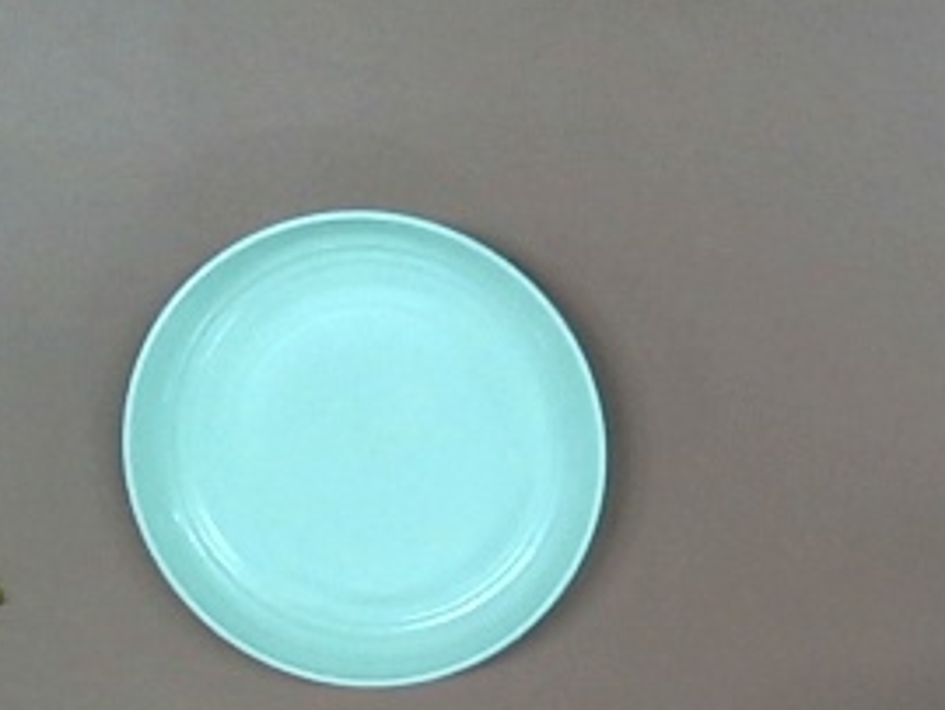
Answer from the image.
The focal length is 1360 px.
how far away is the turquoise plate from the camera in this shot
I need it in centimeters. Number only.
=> 57.6
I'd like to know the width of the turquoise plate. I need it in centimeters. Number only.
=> 19.8
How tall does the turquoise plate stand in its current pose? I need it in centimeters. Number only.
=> 1.7
